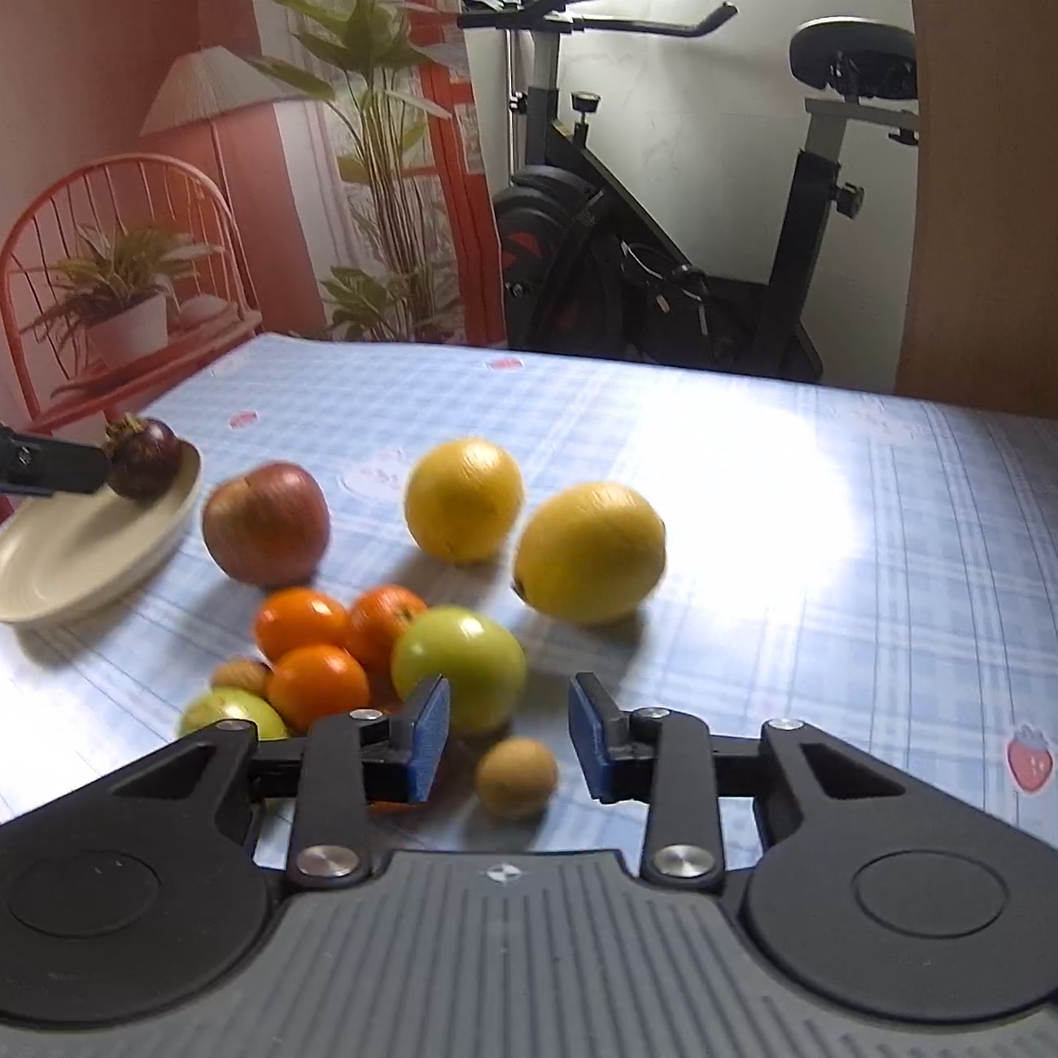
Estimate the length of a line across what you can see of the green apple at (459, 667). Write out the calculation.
True size ≈ 4.6 cm
Edge pixels: (407, 629), (514, 707)
Size in pixels = √((514 − 407)² + (707 − 629)²) = 132 px
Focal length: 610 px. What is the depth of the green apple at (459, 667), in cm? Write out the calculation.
Distance = focal length × true size ÷ size in pixels = 610 × 4.6 ÷ 132 = 21.3 cm
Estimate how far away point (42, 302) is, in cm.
68.7
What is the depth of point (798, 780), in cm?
6.8
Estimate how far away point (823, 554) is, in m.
0.27
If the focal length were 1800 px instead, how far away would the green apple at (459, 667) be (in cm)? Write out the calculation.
Distance = focal length × true size ÷ size in pixels = 1800 × 4.6 ÷ 132 = 62.7 cm
